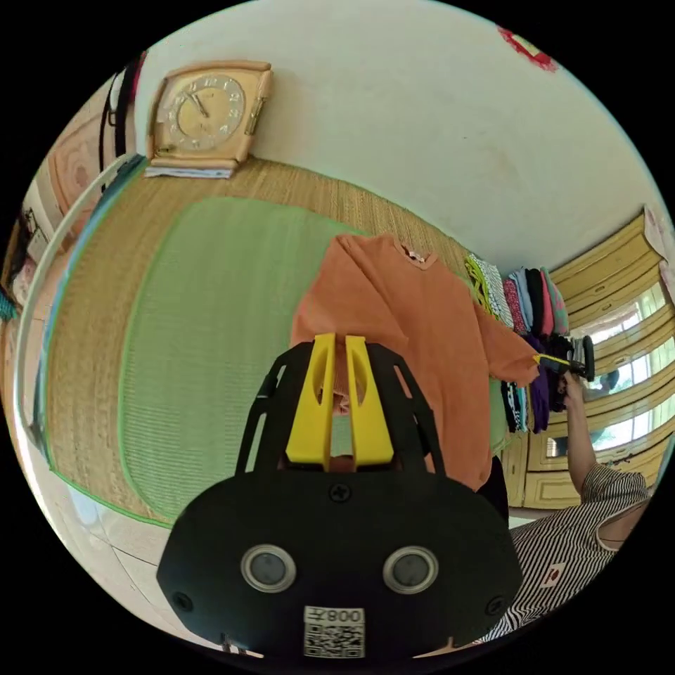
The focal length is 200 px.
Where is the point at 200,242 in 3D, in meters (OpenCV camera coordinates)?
(-0.329, -0.239, 0.363)

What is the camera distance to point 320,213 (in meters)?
0.546

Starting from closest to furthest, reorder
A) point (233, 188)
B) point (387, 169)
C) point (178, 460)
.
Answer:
point (178, 460), point (233, 188), point (387, 169)

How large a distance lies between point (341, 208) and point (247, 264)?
1.315 feet

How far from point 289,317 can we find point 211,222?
1.092 ft

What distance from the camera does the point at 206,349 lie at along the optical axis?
325 mm

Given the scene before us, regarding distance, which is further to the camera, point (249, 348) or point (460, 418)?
point (460, 418)

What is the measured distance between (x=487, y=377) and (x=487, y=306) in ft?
1.297

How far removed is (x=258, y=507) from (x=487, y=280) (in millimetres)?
1162

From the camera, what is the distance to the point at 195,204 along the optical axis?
0.371 metres

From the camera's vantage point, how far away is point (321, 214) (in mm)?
547

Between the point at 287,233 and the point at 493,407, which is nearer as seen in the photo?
the point at 287,233

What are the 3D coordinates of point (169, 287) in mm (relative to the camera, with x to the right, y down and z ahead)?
(-358, -117, 312)

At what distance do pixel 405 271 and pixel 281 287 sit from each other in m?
0.413

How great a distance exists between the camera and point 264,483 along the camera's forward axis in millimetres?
49

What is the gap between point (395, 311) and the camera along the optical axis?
547 mm

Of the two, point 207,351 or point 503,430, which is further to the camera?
point 503,430

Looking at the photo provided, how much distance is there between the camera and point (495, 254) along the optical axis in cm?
99.8

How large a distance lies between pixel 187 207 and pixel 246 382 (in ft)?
1.633

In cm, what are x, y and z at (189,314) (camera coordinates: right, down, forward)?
(-29.8, -5.7, 32.3)

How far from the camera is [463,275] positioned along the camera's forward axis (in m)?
0.849

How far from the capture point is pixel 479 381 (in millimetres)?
612

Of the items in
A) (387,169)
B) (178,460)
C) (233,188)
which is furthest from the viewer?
(387,169)
